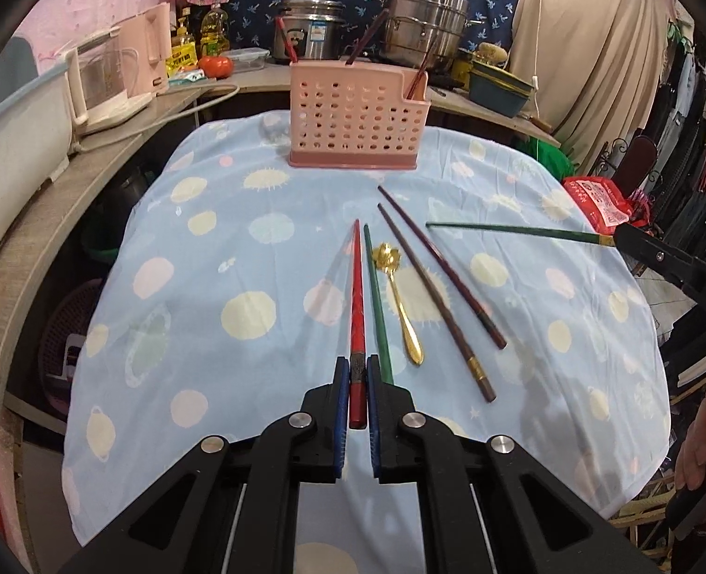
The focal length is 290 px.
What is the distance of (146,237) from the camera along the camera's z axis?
0.259 m

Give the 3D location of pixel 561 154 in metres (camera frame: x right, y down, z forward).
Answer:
(0.860, -0.553, 0.863)

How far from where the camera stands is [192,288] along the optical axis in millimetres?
227

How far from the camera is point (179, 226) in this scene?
0.273m

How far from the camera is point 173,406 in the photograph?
16.3cm

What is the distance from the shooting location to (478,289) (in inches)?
10.42

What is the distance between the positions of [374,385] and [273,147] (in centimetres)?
41.1

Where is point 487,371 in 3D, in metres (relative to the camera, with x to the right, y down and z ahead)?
(0.111, 0.069, 0.212)

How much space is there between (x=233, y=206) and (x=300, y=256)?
11.4cm

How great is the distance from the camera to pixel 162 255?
0.806 feet

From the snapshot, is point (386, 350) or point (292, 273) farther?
point (292, 273)

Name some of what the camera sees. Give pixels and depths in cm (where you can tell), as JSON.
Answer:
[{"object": "red chopstick", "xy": [356, 289]}, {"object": "gold spoon", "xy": [398, 299], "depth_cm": 24.8}, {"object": "pink utensil basket", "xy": [356, 121], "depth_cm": 32.3}]

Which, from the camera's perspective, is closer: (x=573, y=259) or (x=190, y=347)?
(x=190, y=347)

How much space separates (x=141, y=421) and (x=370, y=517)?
171 mm

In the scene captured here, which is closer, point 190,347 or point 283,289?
point 190,347

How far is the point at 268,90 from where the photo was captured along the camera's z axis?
1.884 ft

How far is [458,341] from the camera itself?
8.83 inches

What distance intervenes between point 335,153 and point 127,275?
0.970 feet
